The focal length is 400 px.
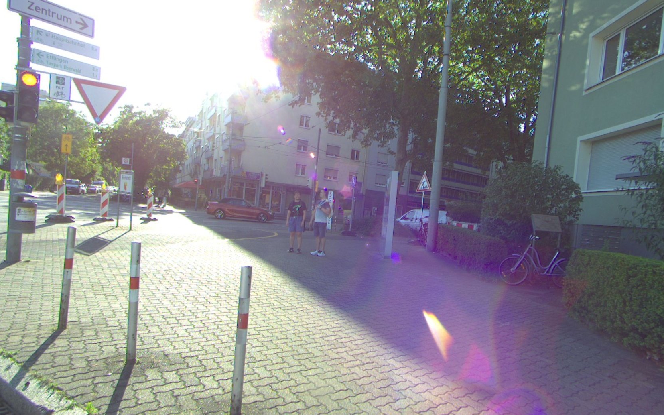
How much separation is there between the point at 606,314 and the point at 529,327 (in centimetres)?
93

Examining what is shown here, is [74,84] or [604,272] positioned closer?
[604,272]

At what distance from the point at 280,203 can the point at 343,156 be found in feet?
32.1

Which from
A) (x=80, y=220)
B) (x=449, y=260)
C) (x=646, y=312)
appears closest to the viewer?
(x=646, y=312)

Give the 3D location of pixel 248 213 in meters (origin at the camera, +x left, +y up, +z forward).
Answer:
(5.41, -0.41, 26.05)

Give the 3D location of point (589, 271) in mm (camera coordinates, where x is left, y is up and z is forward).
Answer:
(-3518, -835, 5197)

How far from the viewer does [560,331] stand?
5.11 m

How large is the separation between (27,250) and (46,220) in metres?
7.36

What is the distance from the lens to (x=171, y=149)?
42.1 meters

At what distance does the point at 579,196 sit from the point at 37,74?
1095 cm

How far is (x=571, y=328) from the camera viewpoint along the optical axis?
5209 millimetres

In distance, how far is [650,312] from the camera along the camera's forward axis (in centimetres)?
404

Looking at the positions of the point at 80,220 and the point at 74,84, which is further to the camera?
the point at 80,220

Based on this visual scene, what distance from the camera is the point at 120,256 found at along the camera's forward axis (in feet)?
26.8

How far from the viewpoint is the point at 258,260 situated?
9.13m

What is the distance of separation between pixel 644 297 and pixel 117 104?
28.1 feet

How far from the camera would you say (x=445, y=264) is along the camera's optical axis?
11.1 m

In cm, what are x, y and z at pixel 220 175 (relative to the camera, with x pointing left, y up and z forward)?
(1247, 340, 4558)

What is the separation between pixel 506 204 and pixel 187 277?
6.97m

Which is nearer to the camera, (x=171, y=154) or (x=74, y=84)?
(x=74, y=84)

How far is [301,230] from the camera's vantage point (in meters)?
10.7

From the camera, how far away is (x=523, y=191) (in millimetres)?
8945

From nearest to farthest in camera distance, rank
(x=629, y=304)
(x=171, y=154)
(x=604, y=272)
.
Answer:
(x=629, y=304) < (x=604, y=272) < (x=171, y=154)
